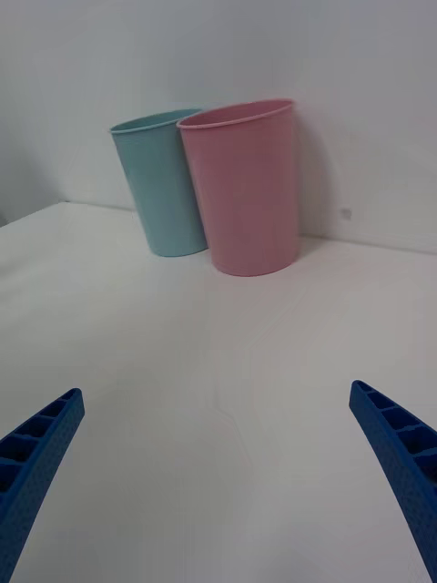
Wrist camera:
What's the 3D distance point (284, 478) to the light blue bin at (163, 183) (inches)?
Answer: 18.0
What's the as-the-crow-flies distance from the pink bin at (244, 187) to point (103, 365) (inches)?
Answer: 11.5
Let me know the depth of the pink bin at (244, 187). (Unit: inches)
Answer: 18.8
what depth is the light blue bin at (163, 183) at
(Unit: inches)
Answer: 22.6
i need the depth for point (59, 178)
(Unit: inches)
Answer: 41.9
In three-dimensional space, how far apart are point (274, 157) and point (178, 153) (inches)?
Answer: 6.4
How far into the scene is point (172, 167), counting from the camera (inches)?
Answer: 22.1
Which is the far one, point (103, 365) or point (178, 153)?
Answer: point (178, 153)
